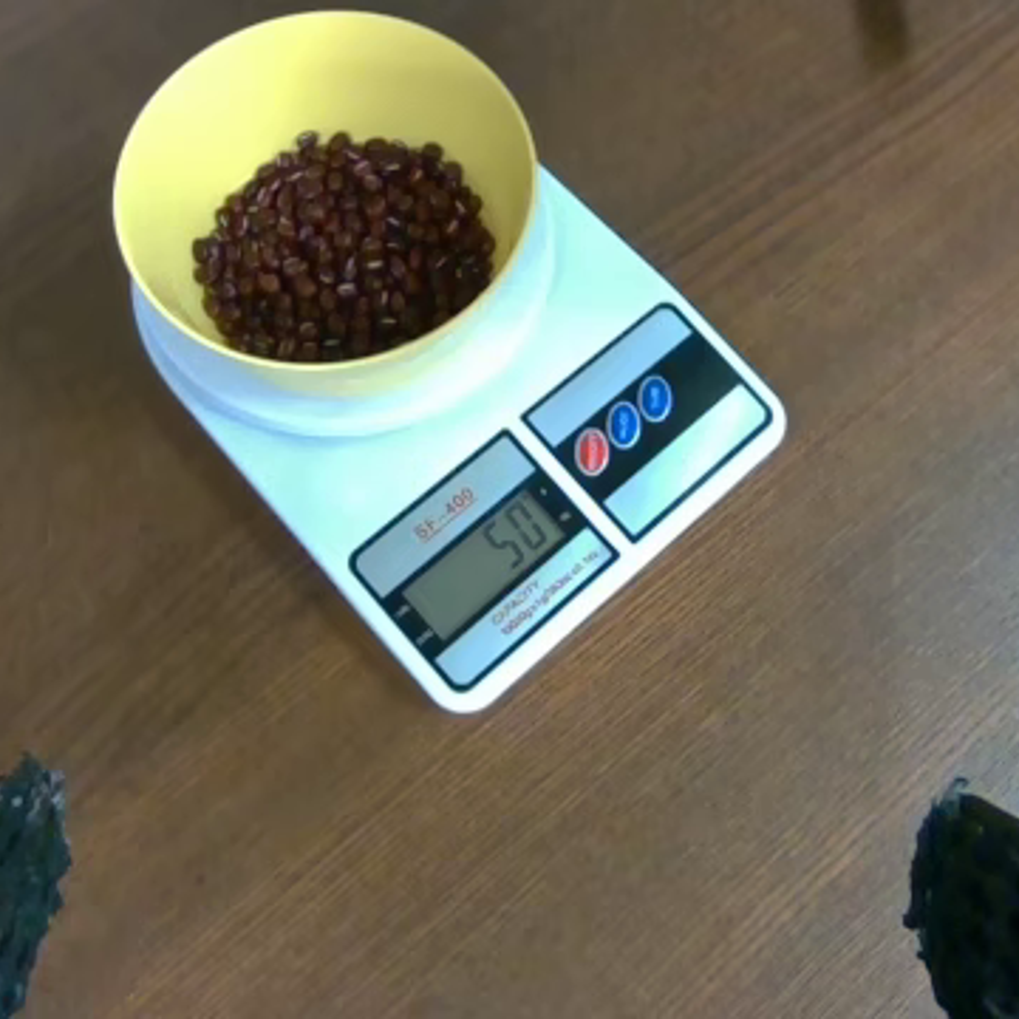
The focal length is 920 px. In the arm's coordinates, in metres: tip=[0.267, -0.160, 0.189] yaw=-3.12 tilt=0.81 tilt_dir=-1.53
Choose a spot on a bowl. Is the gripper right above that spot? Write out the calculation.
Bowl: pixel (162, 142)
Spot straight below the gripper: (512, 843)
Gap right in the picture ≈ -0.103 m
Gap up in the picture ≈ 0.194 m
Picture right, in the arm's axes = (cos(yaw), sin(yaw)) = (cos(-3.12), sin(-3.12)) = (-1.000, -0.022)
Picture up, in the arm's axes = (-sin(yaw), cos(yaw)) = (0.022, -1.000)
Move = gap right · picture right + gap up · picture up = -0.103 · (-1.000, -0.022) + 0.194 · (0.022, -1.000) = (0.107, -0.192) m
Goal = tip + move = (0.267, -0.160) + (0.107, -0.192) = (0.374, -0.352) m
Length of the move = √(0.107² + (-0.192)²) = 0.220 m
Lined up (within 0.02 m)? 0.220 ≥ 0.02, so no
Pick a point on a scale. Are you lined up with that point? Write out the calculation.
Scale: pixel (686, 482)
Spot straight below the gripper: (512, 843)
Gap right in the picture ≈ 0.057 m
Gap up in the picture ≈ 0.112 m
Picture right, in the arm's axes = (cos(yaw), sin(yaw)) = (cos(-3.12), sin(-3.12)) = (-1.000, -0.022)
Picture up, in the arm's axes = (-sin(yaw), cos(yaw)) = (0.022, -1.000)
Move = gap right · picture right + gap up · picture up = 0.057 · (-1.000, -0.022) + 0.112 · (0.022, -1.000) = (-0.055, -0.113) m
Goal = tip + move = (0.267, -0.160) + (-0.055, -0.113) = (0.212, -0.273) m
Length of the move = √((-0.055)² + (-0.113)²) = 0.126 m
Lined up (within 0.02 m)? 0.126 ≥ 0.02, so no
